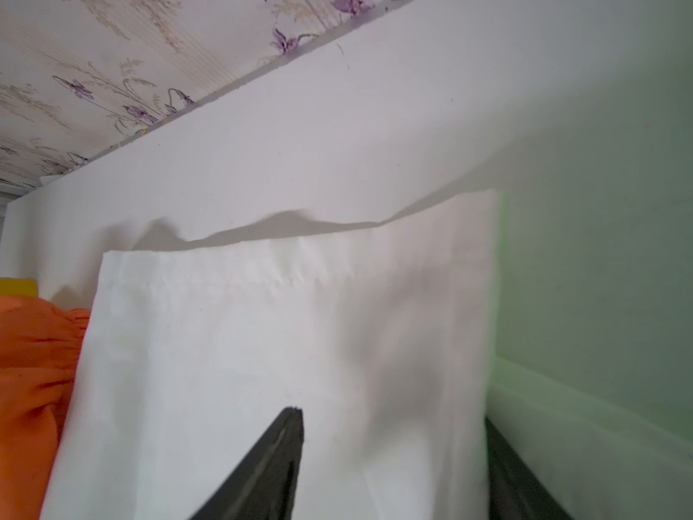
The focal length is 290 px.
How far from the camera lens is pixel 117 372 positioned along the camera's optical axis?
7.42 inches

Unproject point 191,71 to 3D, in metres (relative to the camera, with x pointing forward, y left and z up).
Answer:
(0.234, 0.116, 0.134)

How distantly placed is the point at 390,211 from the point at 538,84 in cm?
6.8

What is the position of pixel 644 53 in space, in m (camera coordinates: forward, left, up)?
(0.081, -0.093, 0.060)

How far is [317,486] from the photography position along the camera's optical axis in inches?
4.72

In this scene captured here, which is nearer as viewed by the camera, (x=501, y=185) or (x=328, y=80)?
(x=501, y=185)

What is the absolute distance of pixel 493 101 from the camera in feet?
0.347

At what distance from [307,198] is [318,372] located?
0.078 meters

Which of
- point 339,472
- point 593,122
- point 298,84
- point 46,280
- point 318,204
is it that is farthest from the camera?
point 46,280

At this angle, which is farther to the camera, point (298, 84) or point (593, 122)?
point (298, 84)

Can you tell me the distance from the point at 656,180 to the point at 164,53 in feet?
0.947

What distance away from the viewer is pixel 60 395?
0.195m

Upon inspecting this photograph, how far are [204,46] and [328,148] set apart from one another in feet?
0.454

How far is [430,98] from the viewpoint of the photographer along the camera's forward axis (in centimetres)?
12.1

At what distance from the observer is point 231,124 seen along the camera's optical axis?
19.9cm

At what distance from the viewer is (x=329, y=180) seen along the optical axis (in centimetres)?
14.5

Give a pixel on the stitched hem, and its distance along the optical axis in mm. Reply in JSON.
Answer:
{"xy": [227, 269], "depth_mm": 163}

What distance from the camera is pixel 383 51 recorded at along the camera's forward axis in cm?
13.9
